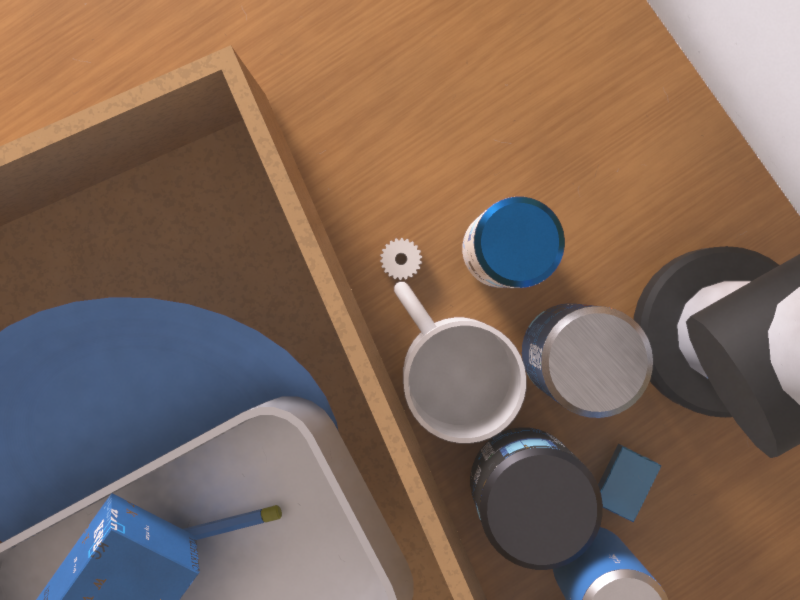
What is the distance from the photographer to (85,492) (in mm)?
745

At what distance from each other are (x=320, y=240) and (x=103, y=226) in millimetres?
200

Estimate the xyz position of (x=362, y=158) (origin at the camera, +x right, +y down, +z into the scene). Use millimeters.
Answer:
(-26, -97, 822)

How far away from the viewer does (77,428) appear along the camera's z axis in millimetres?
714

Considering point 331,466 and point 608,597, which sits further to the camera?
point 608,597

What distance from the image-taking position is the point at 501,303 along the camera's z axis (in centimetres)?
82.4

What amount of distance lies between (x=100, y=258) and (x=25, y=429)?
0.503 feet

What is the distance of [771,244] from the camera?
2.700ft

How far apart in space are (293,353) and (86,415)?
16.2cm

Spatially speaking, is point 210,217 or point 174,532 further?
point 210,217

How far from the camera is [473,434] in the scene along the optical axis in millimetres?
763

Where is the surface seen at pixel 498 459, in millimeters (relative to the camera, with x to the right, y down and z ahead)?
(60, 98, 733)

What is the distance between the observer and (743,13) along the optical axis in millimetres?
399

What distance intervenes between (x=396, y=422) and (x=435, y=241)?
19.9cm

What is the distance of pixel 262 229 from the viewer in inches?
32.29

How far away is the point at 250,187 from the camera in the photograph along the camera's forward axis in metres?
0.820

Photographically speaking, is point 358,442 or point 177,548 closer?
point 177,548
